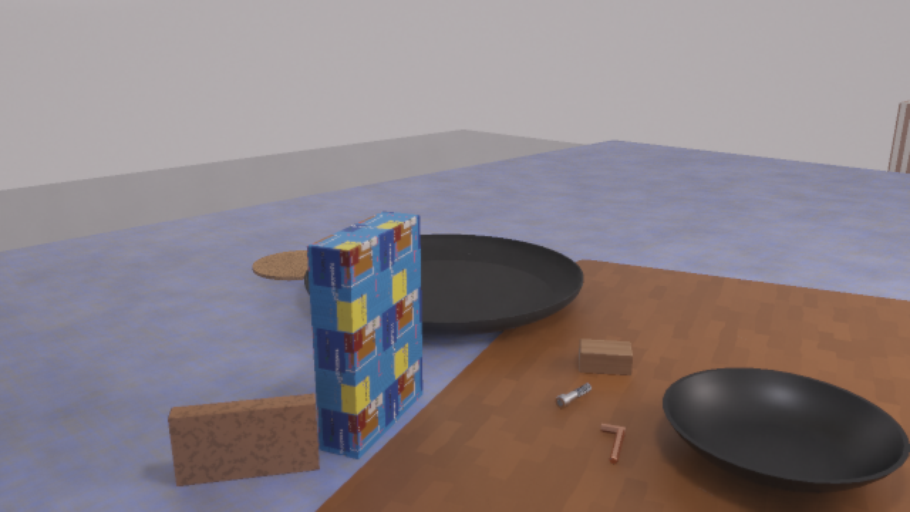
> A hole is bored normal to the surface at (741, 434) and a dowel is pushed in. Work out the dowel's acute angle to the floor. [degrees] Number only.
90
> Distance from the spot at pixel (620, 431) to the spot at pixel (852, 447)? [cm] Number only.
13.6
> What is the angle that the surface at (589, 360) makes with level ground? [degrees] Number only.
88
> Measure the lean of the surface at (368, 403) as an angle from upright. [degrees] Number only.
0
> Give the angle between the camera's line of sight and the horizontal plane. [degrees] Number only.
17
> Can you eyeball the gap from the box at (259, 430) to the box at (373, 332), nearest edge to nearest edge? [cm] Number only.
0.8
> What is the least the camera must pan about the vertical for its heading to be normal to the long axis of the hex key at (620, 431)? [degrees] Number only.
71
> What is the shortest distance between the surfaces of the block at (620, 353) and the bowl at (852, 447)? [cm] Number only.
5.8
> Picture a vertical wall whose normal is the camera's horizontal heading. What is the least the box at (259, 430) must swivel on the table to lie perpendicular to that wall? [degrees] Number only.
78
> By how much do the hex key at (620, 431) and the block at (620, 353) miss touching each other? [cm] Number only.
8.0
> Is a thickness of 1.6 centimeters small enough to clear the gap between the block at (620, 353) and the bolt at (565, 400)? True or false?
True
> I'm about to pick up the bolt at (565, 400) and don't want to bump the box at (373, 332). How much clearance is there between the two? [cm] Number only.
9.4
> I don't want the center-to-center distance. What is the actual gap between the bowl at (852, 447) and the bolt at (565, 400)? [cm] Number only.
6.2
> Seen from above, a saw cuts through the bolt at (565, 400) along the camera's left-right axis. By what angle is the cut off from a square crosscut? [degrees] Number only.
45
